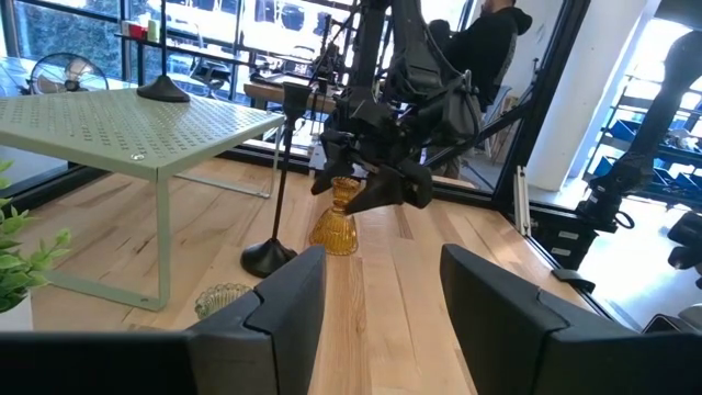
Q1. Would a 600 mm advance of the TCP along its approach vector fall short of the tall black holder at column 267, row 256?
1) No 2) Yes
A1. 1

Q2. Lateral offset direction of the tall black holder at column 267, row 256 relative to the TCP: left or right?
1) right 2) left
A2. 2

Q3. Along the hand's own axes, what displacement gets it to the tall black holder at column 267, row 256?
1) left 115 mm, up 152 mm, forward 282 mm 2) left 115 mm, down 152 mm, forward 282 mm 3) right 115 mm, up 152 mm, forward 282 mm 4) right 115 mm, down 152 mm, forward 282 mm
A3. 2

